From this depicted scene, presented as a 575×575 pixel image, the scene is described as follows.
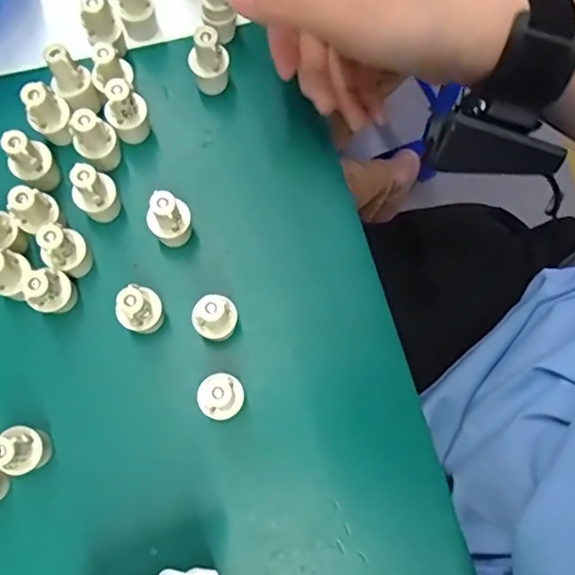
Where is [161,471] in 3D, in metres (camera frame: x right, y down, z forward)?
(-0.068, 0.100, 0.301)

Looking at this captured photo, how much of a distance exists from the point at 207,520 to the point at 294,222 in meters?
0.176

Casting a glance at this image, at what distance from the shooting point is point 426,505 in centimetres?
30.4

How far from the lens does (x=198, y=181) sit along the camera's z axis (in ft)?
1.145

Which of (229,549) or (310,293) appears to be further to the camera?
(310,293)

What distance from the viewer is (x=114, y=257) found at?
0.335 m

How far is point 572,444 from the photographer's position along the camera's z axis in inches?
9.70

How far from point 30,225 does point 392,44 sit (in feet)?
0.699

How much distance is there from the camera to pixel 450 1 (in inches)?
10.46

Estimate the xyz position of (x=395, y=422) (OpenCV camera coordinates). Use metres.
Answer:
(0.061, 0.076, 0.314)

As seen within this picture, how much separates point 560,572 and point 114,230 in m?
0.287

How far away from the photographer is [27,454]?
282 millimetres

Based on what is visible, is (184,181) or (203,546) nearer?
(203,546)

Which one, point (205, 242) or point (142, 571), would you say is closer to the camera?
point (142, 571)

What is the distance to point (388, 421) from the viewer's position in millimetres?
314

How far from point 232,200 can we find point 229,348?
9.2 centimetres

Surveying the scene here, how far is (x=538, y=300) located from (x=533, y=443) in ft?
0.402

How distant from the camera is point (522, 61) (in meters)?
0.271

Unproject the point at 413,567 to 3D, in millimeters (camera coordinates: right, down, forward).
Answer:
(68, 152, 299)

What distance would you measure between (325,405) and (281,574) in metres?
0.091

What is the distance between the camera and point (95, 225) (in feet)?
1.101
